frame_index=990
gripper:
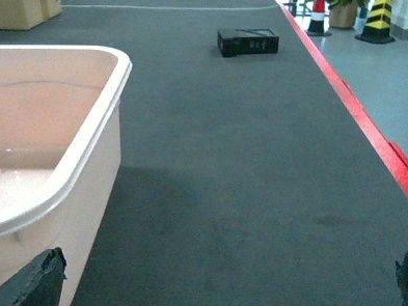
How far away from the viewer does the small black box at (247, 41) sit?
It's roughly 98.8 cm from the lens.
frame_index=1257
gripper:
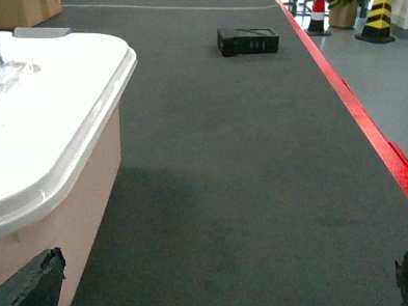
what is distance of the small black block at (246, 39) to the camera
Somewhere near 99.1 cm.
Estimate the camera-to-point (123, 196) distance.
Roughly 49.0 cm from the viewpoint.
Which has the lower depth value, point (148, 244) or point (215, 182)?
The nearer one is point (148, 244).
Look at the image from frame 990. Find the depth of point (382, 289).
That's 37.4 cm.
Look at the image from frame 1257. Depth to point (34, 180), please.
The camera is 23.5 cm from point (34, 180).
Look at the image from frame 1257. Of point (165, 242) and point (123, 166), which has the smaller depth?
The nearer one is point (165, 242).
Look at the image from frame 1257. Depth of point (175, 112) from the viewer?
Approximately 71.2 cm.
